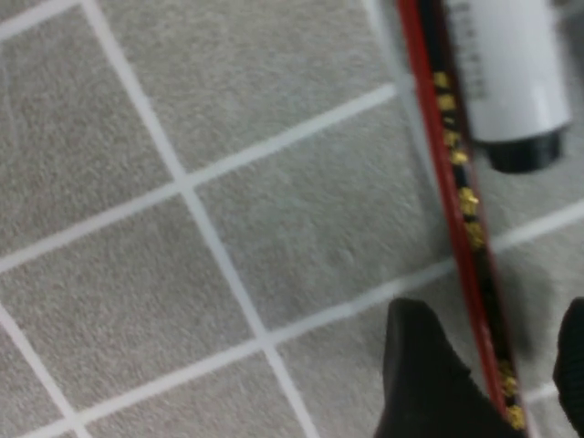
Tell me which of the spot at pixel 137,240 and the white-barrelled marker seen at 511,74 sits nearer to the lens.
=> Closer: the white-barrelled marker seen at 511,74
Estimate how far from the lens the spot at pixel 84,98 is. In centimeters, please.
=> The spot at pixel 84,98 sits about 11.0 cm away.
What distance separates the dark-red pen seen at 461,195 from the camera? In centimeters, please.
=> The dark-red pen seen at 461,195 sits about 11.4 cm away.
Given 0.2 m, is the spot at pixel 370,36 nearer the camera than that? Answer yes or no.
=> Yes
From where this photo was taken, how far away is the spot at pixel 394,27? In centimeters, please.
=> Looks like 10.8 cm.
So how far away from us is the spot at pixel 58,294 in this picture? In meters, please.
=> The spot at pixel 58,294 sits about 0.121 m away.
